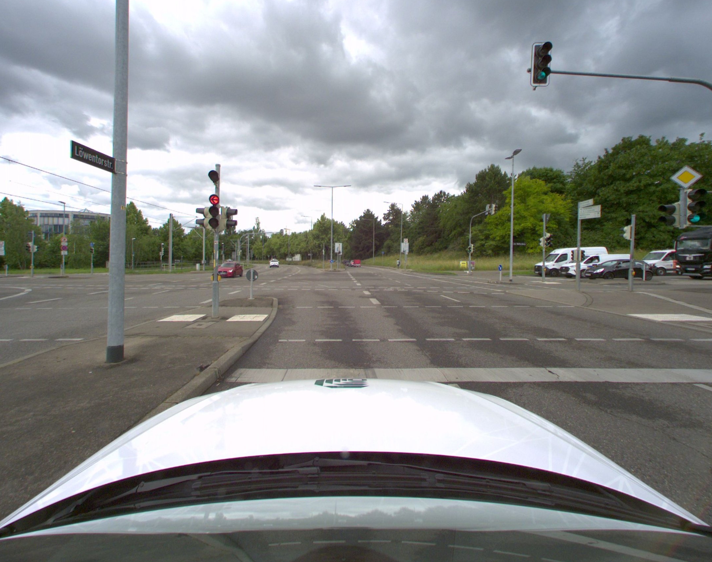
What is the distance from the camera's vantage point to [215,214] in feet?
24.9

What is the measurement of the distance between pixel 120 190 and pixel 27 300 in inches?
521

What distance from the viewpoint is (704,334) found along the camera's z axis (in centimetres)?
674

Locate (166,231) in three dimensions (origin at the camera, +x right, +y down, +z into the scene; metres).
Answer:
(-41.38, -10.62, 66.32)

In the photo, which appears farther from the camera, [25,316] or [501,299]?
[501,299]

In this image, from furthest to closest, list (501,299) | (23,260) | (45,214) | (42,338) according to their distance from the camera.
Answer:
(45,214) > (23,260) > (501,299) > (42,338)

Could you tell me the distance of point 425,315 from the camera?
8.68 m

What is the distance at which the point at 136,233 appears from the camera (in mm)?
48762

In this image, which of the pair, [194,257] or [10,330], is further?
[194,257]

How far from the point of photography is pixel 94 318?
26.8 feet

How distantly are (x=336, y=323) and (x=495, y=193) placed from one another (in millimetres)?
51922

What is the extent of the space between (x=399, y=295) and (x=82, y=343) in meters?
10.6

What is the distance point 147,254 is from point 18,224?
16.5 meters

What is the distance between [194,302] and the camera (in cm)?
1108

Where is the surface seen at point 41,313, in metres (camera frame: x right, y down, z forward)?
(-9.36, 0.96, 9.01)

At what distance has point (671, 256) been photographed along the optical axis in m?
29.8

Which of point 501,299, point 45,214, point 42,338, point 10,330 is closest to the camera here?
point 42,338

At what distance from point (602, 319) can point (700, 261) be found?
23420mm

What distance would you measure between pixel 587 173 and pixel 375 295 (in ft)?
190

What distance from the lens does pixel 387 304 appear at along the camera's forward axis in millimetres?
10636

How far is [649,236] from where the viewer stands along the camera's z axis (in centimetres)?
4309

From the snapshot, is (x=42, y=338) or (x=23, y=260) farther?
(x=23, y=260)

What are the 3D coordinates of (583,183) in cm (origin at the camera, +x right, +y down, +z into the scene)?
(3856, -1647, 5600)
